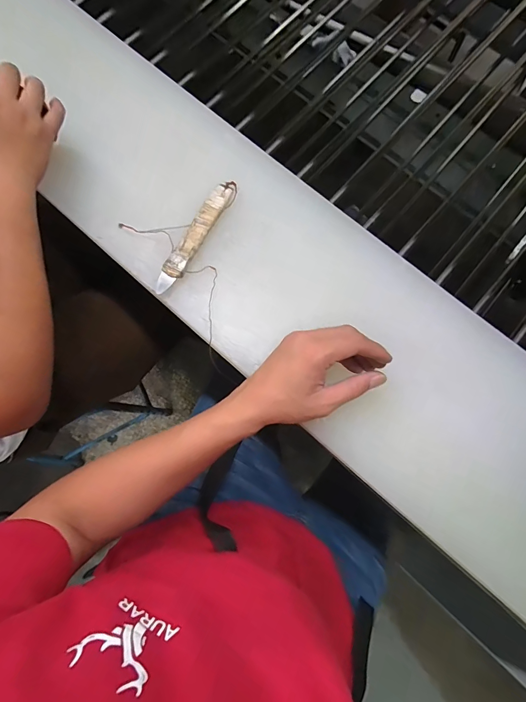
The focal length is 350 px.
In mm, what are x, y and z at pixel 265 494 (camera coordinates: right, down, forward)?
(3, 214, 528)

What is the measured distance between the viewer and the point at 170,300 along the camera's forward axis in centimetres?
43.4

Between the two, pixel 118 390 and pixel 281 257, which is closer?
pixel 281 257

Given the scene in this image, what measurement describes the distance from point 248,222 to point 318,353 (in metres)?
0.23

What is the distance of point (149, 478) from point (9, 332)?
0.20 m

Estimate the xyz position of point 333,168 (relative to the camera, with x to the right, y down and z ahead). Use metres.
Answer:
(0.177, -0.459, 0.890)

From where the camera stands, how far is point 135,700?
0.645ft

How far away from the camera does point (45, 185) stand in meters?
0.44

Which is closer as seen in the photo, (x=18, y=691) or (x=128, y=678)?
(x=18, y=691)

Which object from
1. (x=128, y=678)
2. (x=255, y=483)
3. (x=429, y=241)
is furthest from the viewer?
(x=429, y=241)

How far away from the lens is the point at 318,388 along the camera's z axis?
352mm

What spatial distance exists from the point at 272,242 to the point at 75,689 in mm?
439

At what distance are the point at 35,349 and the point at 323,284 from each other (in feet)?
1.12

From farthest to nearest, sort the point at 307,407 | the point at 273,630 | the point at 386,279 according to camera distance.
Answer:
the point at 386,279
the point at 307,407
the point at 273,630

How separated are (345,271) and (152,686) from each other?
0.43 meters

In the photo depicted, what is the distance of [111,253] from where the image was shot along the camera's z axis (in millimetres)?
455

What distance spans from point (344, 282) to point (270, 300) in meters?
0.10

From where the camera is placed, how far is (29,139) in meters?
0.39

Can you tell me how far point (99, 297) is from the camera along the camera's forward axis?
639mm

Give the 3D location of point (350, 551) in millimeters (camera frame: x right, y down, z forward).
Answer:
(133, 303, 536)

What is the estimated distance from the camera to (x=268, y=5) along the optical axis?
91.7cm

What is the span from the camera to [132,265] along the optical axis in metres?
0.44

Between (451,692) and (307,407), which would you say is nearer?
(307,407)
